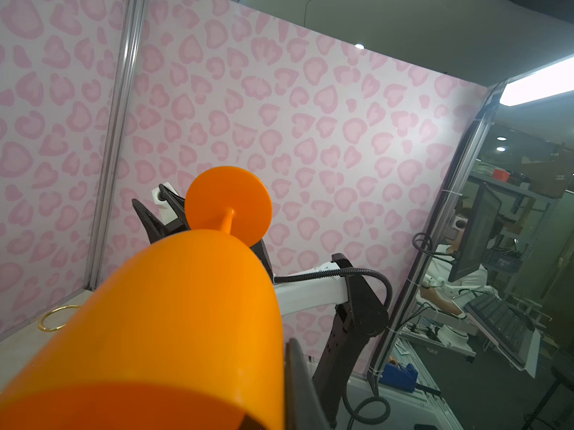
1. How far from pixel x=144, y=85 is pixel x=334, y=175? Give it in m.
0.634 metres.
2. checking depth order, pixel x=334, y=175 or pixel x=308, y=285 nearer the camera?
Pixel x=308, y=285.
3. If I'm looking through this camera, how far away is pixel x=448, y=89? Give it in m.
0.694 metres.
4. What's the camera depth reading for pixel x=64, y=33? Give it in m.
0.530 metres.
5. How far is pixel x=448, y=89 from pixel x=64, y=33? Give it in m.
0.973 metres.
